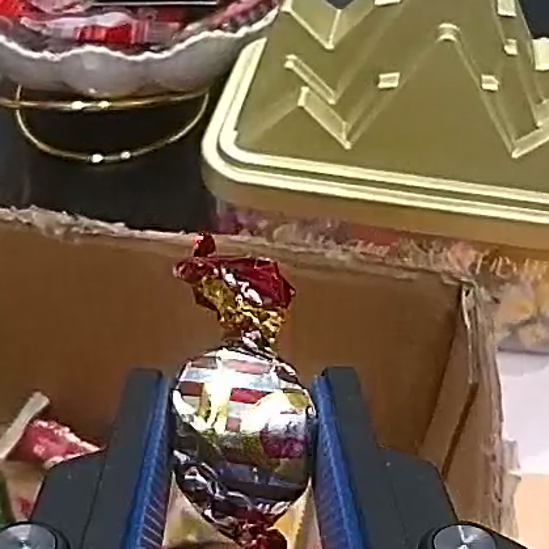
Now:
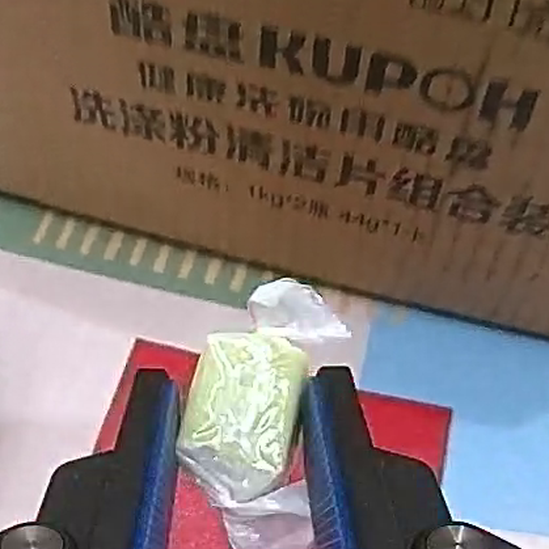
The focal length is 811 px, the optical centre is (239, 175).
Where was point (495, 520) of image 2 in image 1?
out of view
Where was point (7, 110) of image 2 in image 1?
out of view
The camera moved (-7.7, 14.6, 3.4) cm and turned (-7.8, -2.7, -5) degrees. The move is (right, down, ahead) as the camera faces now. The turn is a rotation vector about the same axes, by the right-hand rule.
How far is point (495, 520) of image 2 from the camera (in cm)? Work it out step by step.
Match in image 1: out of view, so can't triangulate
Estimated depth: about 19.5 cm
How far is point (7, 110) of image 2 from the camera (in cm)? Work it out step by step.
Match in image 1: out of view, so can't triangulate
Estimated depth: about 22.5 cm
